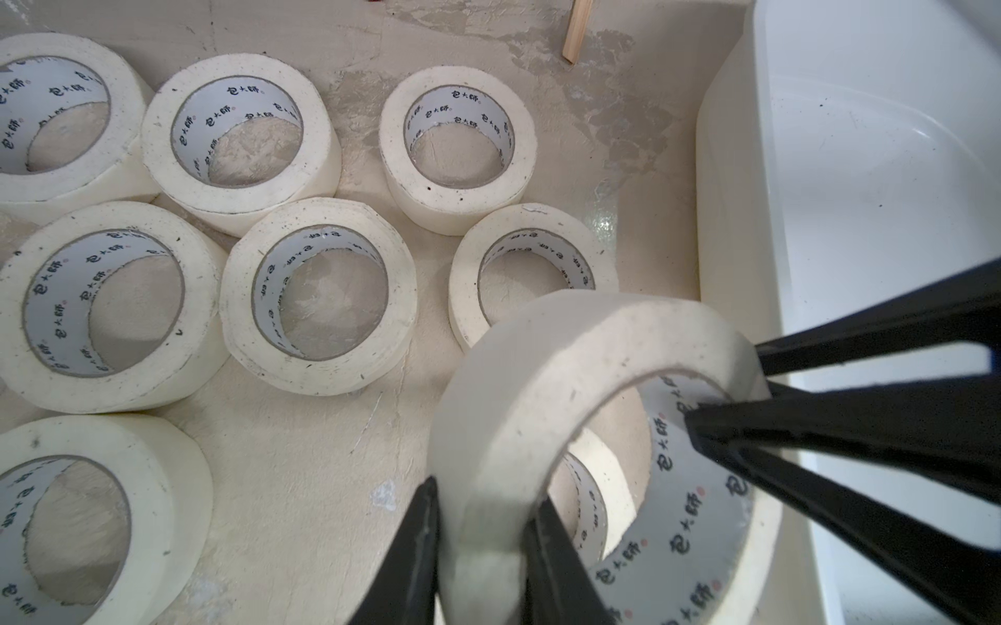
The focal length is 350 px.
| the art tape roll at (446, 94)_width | 4.5 in. |
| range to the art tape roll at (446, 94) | 10.3 in. |
